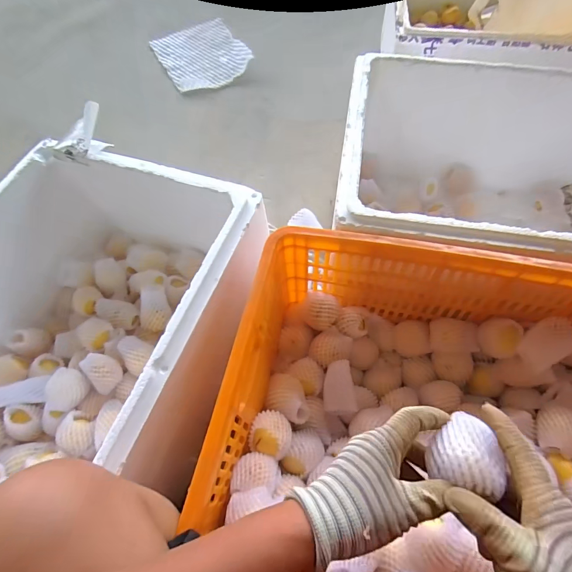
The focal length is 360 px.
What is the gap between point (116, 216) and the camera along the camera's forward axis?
0.829 metres

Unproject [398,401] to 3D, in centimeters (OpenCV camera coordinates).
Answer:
(17.9, 18.3, 57.8)

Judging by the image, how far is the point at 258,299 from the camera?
1.558 ft

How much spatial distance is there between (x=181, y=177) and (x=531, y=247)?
51.9cm

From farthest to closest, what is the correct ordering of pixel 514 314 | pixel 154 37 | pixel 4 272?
1. pixel 154 37
2. pixel 4 272
3. pixel 514 314

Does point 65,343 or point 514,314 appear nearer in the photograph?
point 514,314

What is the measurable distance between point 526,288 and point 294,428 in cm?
38.5

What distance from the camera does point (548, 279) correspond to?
1.587 feet

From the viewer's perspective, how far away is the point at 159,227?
3.008 ft

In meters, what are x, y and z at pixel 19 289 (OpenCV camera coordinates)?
(-0.493, 0.006, 0.671)

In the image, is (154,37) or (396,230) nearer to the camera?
(396,230)

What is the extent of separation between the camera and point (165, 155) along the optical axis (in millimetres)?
1073

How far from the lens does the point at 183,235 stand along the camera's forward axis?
96.1cm

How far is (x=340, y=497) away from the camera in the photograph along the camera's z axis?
262mm

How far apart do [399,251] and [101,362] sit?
0.511 m

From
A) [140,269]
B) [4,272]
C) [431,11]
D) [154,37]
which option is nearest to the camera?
[4,272]

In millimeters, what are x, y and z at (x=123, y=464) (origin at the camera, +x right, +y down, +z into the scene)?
(-180, 197, 403)

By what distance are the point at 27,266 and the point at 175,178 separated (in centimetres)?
34.8

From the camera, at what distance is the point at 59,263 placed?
0.741 m

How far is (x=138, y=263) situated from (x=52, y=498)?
569mm

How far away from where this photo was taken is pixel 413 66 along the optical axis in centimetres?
71.4

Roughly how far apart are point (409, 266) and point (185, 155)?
2.677ft

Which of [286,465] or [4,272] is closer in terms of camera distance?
[286,465]
